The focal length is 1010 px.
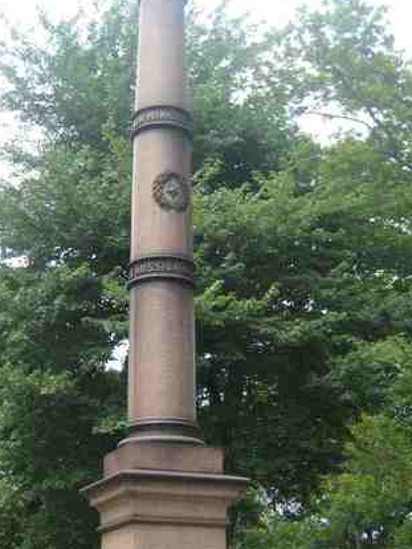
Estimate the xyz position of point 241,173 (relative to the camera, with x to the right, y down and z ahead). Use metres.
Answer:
(0.77, -2.20, 22.55)

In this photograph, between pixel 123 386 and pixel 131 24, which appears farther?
pixel 131 24

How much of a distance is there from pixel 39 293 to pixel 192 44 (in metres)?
7.38

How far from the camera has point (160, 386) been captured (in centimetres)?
1050

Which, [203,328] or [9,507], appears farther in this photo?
[9,507]

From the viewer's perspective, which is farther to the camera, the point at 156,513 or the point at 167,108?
the point at 167,108

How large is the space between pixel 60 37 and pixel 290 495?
443 inches

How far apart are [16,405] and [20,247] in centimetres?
349

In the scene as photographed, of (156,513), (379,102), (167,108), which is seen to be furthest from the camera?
(379,102)

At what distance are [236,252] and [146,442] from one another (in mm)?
9264

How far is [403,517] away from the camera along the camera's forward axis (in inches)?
1682

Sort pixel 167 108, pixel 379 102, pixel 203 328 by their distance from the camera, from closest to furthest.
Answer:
pixel 167 108
pixel 203 328
pixel 379 102

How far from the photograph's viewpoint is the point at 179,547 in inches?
378

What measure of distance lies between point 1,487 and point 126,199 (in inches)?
248

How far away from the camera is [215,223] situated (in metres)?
18.1

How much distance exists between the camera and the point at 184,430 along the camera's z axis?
1036 centimetres

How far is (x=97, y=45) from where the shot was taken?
22540mm

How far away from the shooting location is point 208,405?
2020 centimetres

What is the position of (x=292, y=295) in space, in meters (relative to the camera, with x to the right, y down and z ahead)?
(1.64, 0.40, 19.49)

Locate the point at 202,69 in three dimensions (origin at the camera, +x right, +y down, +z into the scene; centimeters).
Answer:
(-10, -437, 2224)

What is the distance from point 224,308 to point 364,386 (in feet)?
9.53

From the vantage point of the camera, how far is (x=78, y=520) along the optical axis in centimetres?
1991

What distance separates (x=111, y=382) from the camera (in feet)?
63.3
